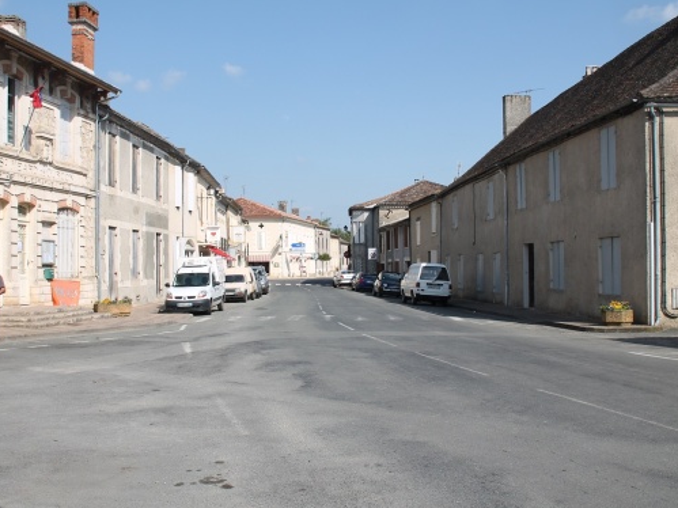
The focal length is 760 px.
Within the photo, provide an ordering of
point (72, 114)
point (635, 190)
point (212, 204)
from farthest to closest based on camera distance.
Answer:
point (212, 204), point (72, 114), point (635, 190)

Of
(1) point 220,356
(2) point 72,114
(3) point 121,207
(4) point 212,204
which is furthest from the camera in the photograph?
(4) point 212,204

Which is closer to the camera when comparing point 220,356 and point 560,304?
point 220,356

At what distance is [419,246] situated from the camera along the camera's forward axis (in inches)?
2154

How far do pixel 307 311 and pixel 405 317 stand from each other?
495 centimetres

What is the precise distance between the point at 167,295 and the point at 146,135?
906 centimetres

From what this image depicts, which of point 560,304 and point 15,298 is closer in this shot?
point 15,298

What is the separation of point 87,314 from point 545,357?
50.4 feet

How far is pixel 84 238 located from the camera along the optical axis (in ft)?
87.5

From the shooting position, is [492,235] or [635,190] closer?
[635,190]

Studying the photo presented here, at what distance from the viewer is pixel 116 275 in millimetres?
29908

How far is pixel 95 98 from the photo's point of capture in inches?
1077

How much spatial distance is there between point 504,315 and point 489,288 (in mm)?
8197

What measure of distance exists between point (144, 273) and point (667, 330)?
22693 mm

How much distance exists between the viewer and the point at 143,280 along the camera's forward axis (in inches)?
1329

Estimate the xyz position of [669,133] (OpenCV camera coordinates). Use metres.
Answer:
(8.82, -3.21, 20.24)

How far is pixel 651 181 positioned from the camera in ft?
66.5

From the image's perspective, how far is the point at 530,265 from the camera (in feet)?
100

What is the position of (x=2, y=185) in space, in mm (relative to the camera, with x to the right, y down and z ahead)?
(-9525, -1938, 21316)

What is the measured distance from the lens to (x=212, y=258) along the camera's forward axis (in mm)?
32631

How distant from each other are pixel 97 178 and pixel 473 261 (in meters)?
19.8

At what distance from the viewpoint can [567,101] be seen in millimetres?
31872

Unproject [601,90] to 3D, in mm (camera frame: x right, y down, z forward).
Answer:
(9355, -5839, 27023)
